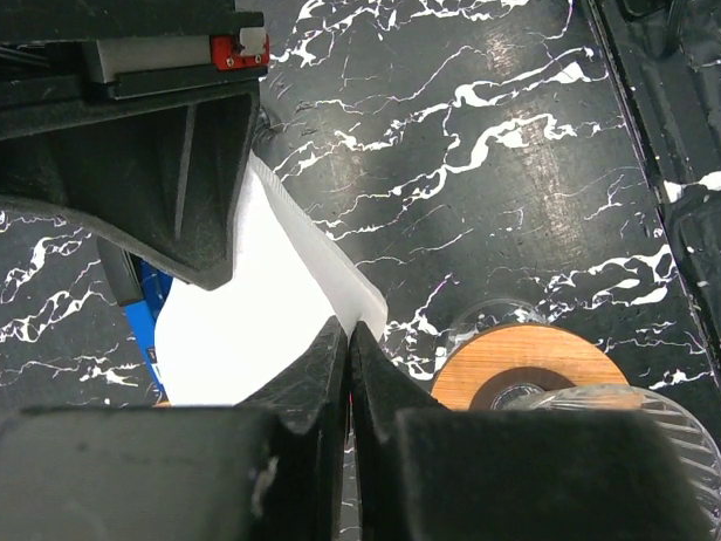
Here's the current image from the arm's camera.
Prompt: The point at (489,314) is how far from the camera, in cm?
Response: 36.6 cm.

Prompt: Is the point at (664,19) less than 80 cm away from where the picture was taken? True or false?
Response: True.

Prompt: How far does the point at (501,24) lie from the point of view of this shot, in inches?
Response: 13.9 in.

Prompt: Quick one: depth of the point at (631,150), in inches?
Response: 13.4 in.

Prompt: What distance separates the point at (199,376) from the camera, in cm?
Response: 16.8 cm.

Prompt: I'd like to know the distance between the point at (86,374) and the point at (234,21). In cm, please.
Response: 43.8 cm.

